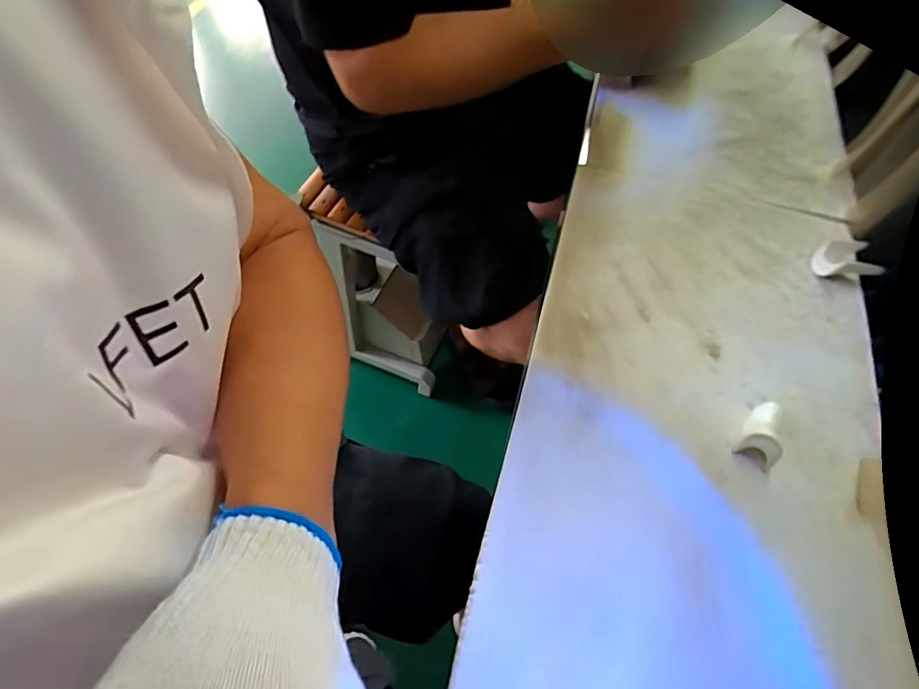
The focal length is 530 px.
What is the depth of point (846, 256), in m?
0.515
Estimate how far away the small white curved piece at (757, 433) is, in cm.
42.5
